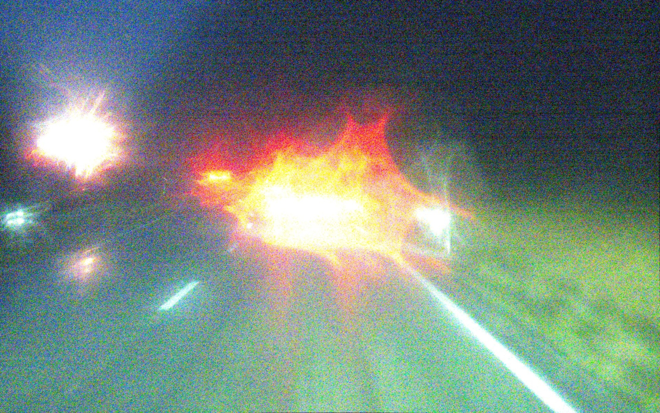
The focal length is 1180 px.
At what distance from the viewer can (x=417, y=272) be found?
20309mm

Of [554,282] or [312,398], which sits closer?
[312,398]

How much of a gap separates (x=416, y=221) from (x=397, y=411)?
689 inches

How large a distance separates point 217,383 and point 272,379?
43 centimetres

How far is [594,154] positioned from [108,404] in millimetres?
24865

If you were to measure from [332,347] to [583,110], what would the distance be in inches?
835

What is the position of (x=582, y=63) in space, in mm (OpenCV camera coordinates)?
(6768, -3643, 31255)

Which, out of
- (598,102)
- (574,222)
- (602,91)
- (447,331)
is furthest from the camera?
(602,91)

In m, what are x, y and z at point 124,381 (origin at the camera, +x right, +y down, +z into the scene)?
(-1.56, 1.36, 8.99)

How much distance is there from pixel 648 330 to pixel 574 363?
228cm

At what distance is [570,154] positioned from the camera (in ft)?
104

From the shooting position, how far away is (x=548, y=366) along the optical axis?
9.59 metres

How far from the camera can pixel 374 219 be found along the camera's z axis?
2671cm

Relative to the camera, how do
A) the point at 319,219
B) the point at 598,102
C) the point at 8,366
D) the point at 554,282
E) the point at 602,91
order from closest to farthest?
1. the point at 8,366
2. the point at 554,282
3. the point at 319,219
4. the point at 598,102
5. the point at 602,91

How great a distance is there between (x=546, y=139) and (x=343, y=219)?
1137cm

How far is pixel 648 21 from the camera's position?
23.3 m

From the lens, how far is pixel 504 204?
31.1 meters

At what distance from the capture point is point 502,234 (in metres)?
25.3

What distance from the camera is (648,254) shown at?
14.6 meters

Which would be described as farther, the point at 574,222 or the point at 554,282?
the point at 574,222

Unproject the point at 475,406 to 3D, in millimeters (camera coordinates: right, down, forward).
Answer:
(1046, 1433, 8323)

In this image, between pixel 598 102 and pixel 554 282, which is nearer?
pixel 554 282

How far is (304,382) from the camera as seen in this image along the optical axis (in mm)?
9093
